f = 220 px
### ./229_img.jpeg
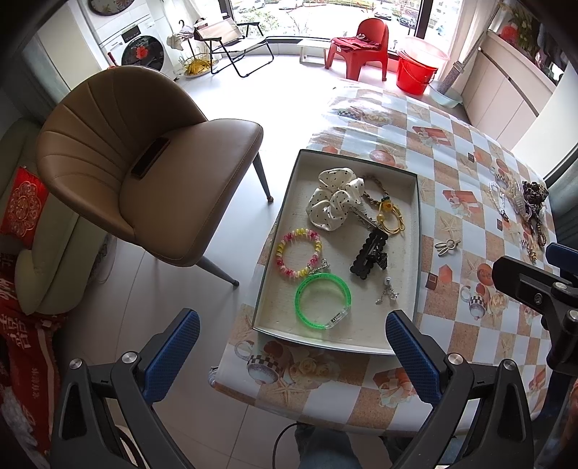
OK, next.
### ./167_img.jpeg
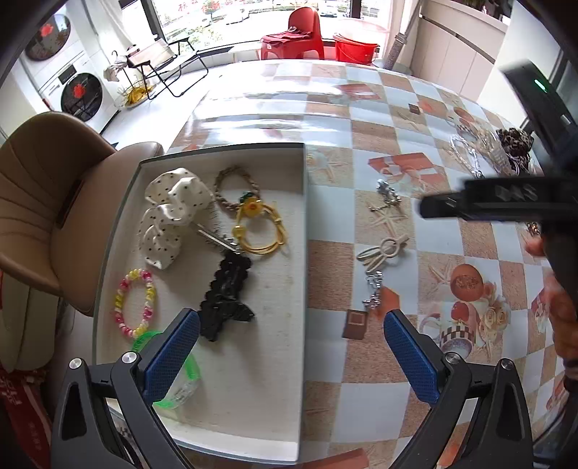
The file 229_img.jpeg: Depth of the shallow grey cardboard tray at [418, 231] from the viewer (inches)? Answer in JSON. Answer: {"answer_in": 11.7}
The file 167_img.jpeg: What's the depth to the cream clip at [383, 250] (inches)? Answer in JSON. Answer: {"answer_in": 7.7}
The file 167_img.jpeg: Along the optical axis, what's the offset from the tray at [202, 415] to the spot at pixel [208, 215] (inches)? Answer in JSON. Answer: {"answer_in": 2.8}
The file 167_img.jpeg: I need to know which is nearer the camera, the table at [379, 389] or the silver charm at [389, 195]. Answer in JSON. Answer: {"answer": "table"}
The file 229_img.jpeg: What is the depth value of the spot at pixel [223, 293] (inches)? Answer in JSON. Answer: {"answer_in": 35.0}
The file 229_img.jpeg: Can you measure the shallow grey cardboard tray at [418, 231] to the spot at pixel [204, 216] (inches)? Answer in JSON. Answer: {"answer_in": 17.8}
